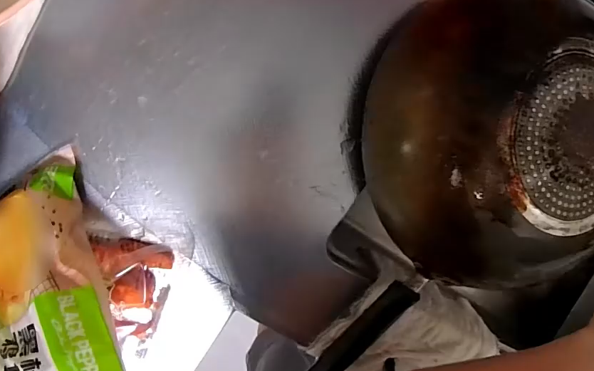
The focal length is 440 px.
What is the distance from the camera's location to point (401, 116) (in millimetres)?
373

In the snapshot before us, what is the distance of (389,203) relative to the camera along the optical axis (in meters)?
0.397

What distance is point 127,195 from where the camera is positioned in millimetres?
433

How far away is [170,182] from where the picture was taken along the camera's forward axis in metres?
0.438

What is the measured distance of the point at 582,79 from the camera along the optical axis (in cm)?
30.9

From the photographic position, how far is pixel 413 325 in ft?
1.610

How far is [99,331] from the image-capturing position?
1.128 ft

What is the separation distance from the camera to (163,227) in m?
0.442

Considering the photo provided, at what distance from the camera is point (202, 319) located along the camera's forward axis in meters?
0.471

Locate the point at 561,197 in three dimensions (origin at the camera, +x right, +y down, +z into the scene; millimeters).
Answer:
(221, 14, 324)
